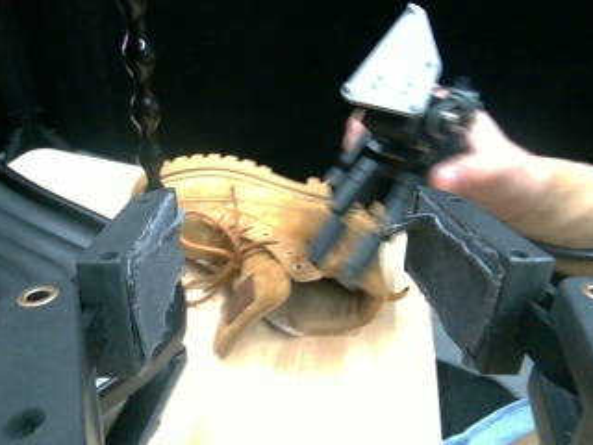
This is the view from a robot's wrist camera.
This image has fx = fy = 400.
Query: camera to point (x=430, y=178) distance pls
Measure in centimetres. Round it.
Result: About 29 centimetres
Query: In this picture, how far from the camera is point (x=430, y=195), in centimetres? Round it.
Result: About 10 centimetres
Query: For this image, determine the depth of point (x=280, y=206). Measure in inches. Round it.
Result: About 15 inches
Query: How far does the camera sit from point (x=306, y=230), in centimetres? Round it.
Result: About 37 centimetres
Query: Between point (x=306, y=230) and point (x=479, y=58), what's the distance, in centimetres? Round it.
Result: About 73 centimetres
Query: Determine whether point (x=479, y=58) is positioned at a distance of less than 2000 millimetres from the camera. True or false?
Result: True
